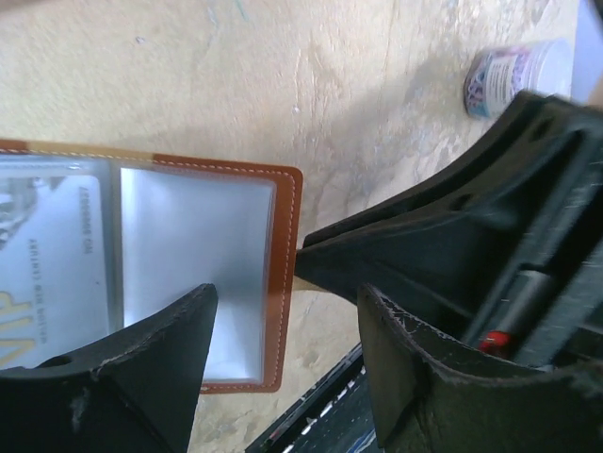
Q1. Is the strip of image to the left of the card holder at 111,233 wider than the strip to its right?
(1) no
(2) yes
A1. (1)

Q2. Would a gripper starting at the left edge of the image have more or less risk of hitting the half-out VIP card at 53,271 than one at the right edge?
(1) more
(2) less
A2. (1)

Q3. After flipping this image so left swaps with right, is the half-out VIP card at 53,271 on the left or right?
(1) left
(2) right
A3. (2)

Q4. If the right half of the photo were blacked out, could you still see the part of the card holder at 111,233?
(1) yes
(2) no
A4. (1)

